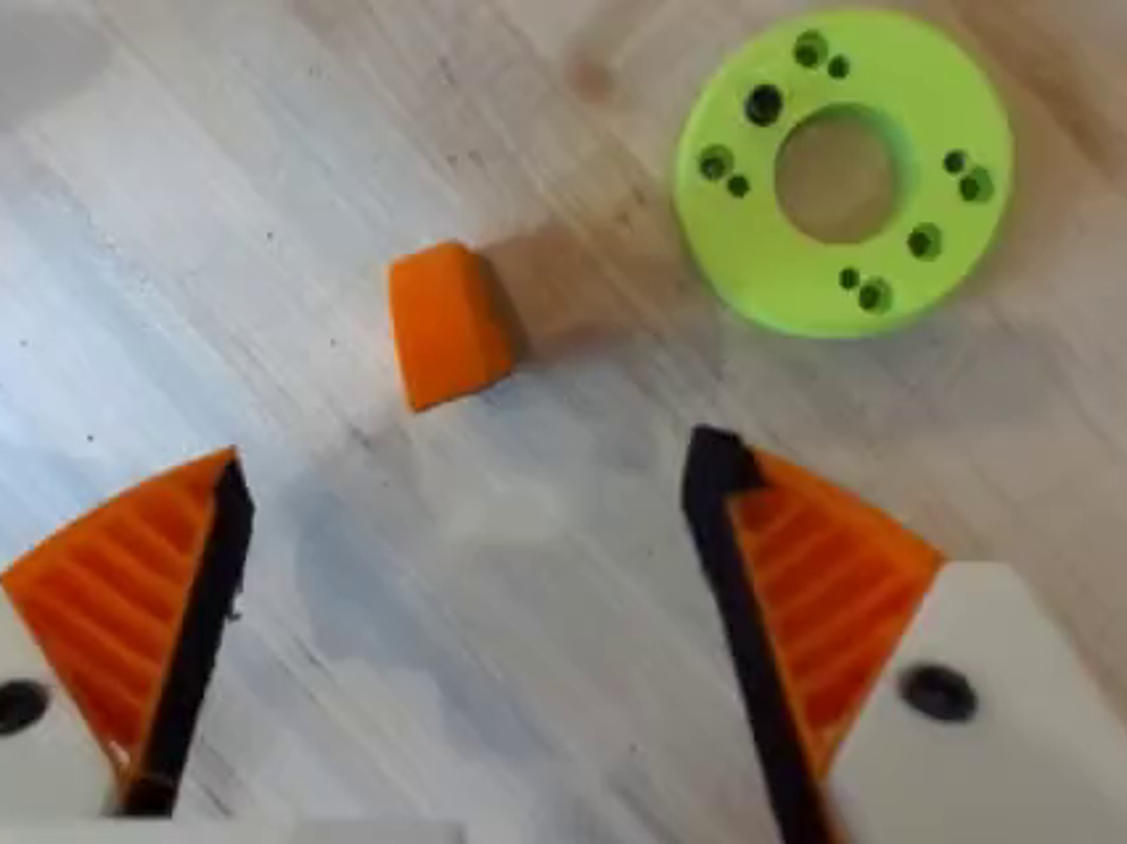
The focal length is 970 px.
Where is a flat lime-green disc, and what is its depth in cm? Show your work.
Position in the image: (842, 173)
Edge pixels: (678, 174), (1011, 174)
Size in the image = 1011 - 678 = 333 px
Real size ~ 9.0 cm
Depth = focal length * real size / size in the image = 970 * 9.0 / 333 = 26.2 cm
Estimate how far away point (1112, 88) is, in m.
0.28
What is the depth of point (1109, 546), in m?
0.29
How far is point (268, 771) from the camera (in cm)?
32.7
